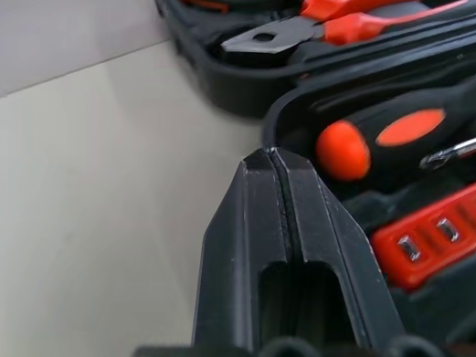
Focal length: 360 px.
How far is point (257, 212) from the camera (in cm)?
6.5
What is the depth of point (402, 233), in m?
0.107
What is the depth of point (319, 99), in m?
0.140
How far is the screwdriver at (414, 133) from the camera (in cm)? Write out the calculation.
True size ≈ 2.4 cm
Edge pixels: (400, 96), (423, 156)
Size in the image = √((423 − 400)² + (156 − 96)²) = 64 px
Distance from the camera = focal length × true size ÷ size in the image = 360 × 2.4 ÷ 64 = 13.5 cm
